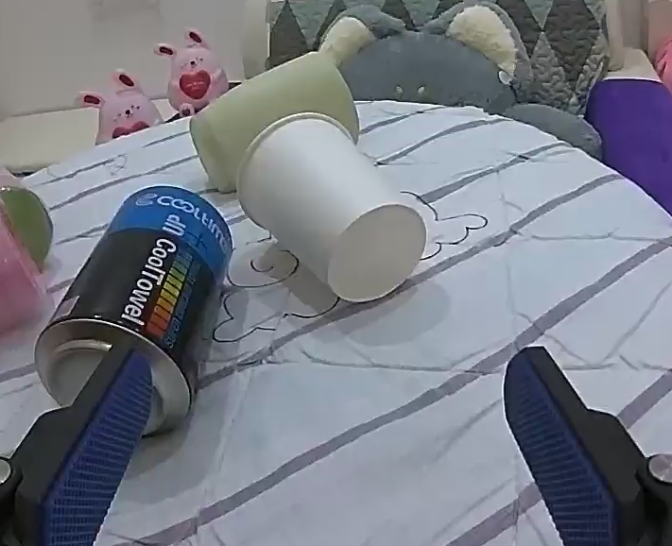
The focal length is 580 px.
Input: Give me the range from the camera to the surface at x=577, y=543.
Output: Somewhere near 0.08 metres.
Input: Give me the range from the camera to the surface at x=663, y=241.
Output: Somewhere near 0.28 metres.
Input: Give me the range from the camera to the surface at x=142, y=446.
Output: Somewhere near 0.22 metres.
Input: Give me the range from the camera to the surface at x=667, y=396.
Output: Somewhere near 0.20 metres.
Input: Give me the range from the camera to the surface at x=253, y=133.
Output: Somewhere near 0.38 metres.
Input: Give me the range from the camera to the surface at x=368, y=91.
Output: Somewhere near 0.95 metres.
